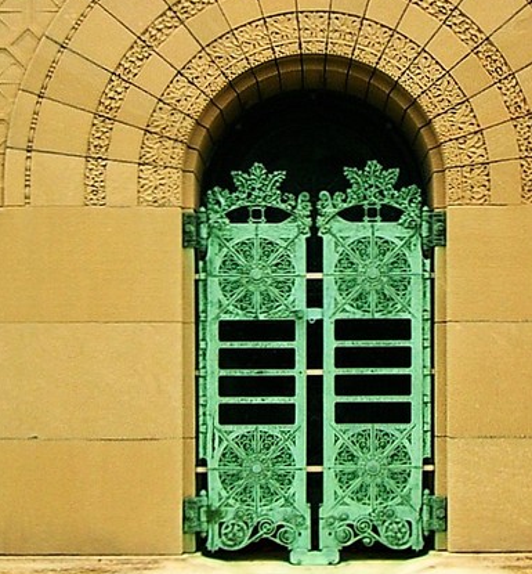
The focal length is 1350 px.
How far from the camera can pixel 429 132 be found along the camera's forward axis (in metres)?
8.09

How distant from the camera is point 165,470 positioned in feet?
26.2

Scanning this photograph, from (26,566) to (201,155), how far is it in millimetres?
2612

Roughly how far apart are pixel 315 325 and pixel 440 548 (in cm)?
158

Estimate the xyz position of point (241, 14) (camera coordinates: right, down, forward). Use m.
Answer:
(-0.15, -1.63, 8.04)

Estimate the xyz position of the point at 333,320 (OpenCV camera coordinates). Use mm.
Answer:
(407, 198, 8145)

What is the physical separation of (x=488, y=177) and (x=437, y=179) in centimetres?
31

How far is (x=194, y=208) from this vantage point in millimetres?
8159

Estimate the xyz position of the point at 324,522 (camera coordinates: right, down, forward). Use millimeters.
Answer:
(345, 1386, 8096)

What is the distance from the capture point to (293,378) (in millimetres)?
8174

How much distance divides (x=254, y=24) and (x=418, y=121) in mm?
1143

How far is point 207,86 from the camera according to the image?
26.4ft

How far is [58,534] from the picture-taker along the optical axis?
8.00 metres

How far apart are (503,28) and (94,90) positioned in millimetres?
2477

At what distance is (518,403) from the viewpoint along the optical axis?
795 cm

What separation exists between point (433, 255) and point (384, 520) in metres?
1.60

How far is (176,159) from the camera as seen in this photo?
805 cm

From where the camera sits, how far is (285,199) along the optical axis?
8.21m
